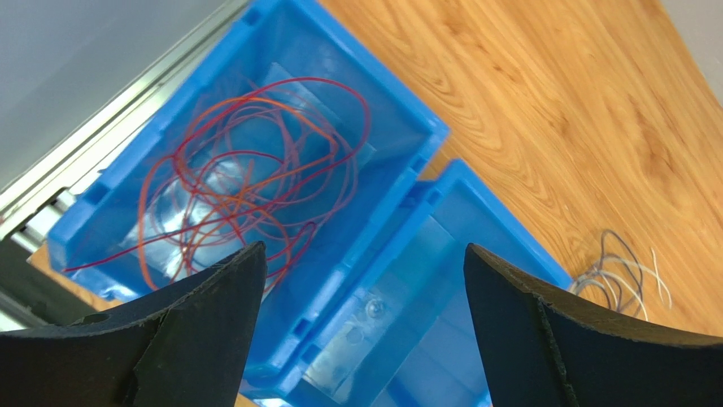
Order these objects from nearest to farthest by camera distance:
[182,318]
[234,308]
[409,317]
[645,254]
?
1. [182,318]
2. [234,308]
3. [409,317]
4. [645,254]

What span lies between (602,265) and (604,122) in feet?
0.602

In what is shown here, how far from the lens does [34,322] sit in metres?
0.287

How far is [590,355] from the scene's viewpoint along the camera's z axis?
0.215ft

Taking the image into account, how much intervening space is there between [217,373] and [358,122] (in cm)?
25.9

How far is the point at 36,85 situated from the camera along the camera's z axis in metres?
0.243

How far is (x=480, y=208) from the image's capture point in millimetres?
287

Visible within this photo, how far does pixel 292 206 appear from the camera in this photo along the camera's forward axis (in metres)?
0.338

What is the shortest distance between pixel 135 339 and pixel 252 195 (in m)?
0.270

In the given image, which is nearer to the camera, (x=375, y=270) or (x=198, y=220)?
(x=375, y=270)

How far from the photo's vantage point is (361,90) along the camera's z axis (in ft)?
0.895

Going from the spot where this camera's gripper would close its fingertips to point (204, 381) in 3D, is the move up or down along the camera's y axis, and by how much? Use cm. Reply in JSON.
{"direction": "down", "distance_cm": 2.6}

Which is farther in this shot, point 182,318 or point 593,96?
point 593,96

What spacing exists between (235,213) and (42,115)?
0.156m

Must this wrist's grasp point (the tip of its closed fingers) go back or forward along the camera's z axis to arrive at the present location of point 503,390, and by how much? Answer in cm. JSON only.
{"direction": "back", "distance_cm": 4.3}

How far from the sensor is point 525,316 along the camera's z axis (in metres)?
0.092

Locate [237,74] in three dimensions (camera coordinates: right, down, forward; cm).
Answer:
(-9.1, -9.3, 25.6)

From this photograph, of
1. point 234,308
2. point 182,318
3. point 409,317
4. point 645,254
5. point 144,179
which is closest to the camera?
point 182,318

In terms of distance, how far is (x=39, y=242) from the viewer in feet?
0.967

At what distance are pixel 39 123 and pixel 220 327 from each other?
0.291 metres

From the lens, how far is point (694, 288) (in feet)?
1.736

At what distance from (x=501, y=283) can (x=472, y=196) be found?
18.0 cm

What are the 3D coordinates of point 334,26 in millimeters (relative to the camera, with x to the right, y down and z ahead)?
(-21, -116, 236)

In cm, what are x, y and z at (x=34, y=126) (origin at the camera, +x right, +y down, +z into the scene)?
(-25.2, -6.1, 27.6)

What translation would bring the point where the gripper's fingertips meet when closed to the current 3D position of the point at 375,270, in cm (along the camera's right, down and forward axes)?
(0.7, 2.4, 10.1)

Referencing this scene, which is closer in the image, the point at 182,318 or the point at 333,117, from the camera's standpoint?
the point at 182,318

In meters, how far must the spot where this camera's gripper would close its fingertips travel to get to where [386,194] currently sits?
0.109
